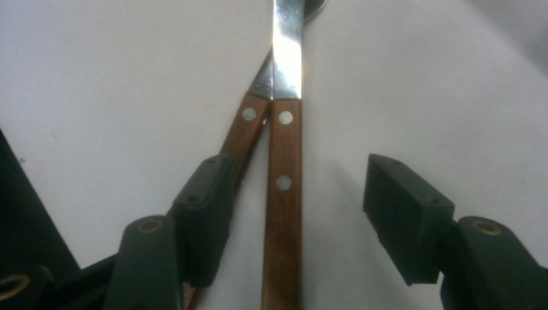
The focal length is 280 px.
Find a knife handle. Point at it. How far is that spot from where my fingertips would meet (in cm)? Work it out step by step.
Where the fingertips would meet: at (295, 171), depth ≈ 11.2 cm
Knife handle: at (284, 193), depth ≈ 11.5 cm
Forward = object depth − fingertip depth = 11.5 − 11.2 = 0.3 cm
Right of the fingertips ≈ -0.4 cm
Down from the fingertips ≈ 0.9 cm
Straight-line distance = √(forward² + right² + down²) = √(0.3² + (-0.4)² + 0.9²) = 1.0 cm
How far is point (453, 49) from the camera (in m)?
0.129
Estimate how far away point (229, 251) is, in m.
0.123
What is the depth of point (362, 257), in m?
0.116
